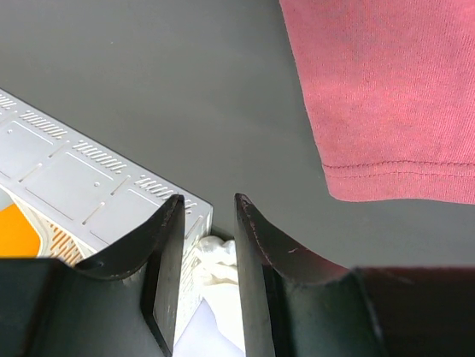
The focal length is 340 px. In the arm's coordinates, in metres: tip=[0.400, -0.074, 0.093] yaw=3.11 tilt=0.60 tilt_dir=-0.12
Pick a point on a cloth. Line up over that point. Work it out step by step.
Cloth: at (381, 24)
Spot straight below the gripper: (282, 114)
Offset right in the image ≈ 0.035 m
Offset up in the image ≈ 0.064 m
Image right, in the arm's axes = (cos(yaw), sin(yaw)) = (cos(3.11), sin(3.11)) = (-1.000, 0.032)
Image up, in the arm's axes = (-sin(yaw), cos(yaw)) = (-0.032, -1.000)
Move = offset right × image right + offset up × image up = 0.035 × (-1.000, 0.032) + 0.064 × (-0.032, -1.000) = (-0.037, -0.063) m
Target = tip + move = (0.400, -0.074) + (-0.037, -0.063) = (0.363, -0.137) m
Distance to move = √((-0.037)² + (-0.063)²) = 0.073 m
Already lined up (within 0.02 m)? 0.073 ≥ 0.02, so no
